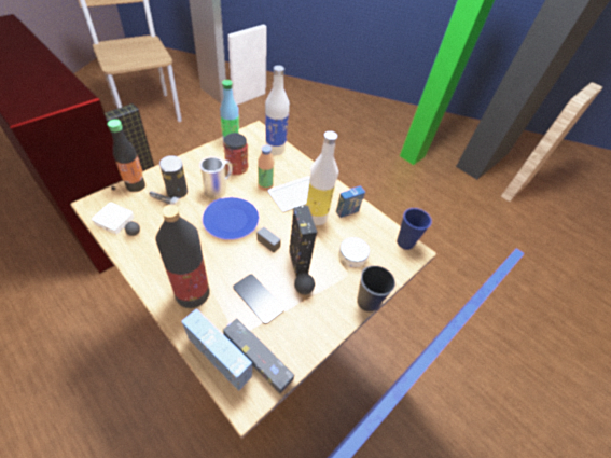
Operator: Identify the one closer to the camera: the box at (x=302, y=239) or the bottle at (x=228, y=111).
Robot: the box
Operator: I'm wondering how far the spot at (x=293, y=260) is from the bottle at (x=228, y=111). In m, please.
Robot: 0.57 m
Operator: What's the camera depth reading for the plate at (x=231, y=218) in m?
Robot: 1.10 m
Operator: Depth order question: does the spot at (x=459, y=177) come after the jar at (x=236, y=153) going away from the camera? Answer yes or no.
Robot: yes
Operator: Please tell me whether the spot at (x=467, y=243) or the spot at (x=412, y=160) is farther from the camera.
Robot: the spot at (x=412, y=160)
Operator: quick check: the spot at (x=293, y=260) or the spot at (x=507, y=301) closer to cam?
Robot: the spot at (x=293, y=260)
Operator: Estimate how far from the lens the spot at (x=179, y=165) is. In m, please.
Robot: 1.05 m
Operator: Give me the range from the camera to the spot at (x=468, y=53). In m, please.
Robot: 2.15 m
